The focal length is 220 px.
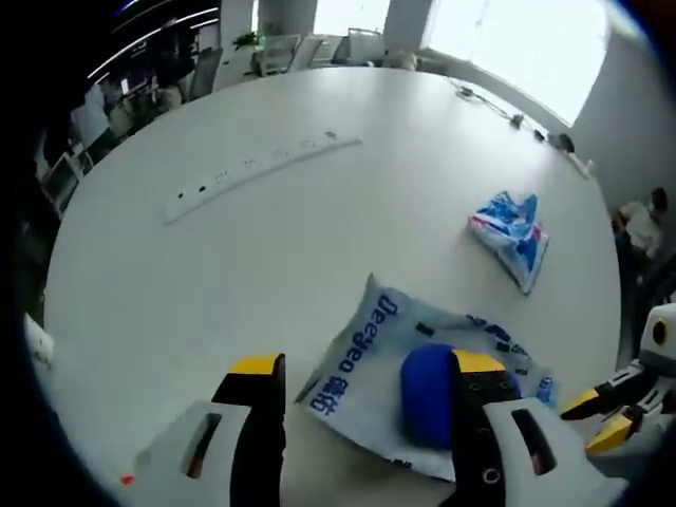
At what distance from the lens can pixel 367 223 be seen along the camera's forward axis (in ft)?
0.706

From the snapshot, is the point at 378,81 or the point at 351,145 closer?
the point at 351,145

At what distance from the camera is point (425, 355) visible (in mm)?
143

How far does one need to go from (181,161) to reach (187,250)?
20.7cm

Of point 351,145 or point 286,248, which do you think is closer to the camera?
point 286,248

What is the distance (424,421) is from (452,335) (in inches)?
2.74

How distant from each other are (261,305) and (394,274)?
0.112m

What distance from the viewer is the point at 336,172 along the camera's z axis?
25.3 centimetres

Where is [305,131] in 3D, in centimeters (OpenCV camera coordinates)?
(-8.4, -20.3, 30.5)

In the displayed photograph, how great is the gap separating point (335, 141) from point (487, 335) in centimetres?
30.9

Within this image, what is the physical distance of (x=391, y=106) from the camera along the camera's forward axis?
1.368 ft

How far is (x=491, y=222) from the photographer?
224 mm

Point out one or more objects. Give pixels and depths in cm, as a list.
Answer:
- flat printed plastic pouch (364,386): 13.1 cm
- white table (211,275): 16.6 cm

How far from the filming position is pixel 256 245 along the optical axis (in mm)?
187

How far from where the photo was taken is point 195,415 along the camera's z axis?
47 millimetres

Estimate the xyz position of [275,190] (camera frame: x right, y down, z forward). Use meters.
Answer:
(-0.092, -0.077, 0.226)

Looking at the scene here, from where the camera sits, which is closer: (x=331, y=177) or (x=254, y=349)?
(x=254, y=349)

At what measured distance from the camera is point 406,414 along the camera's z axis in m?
0.123
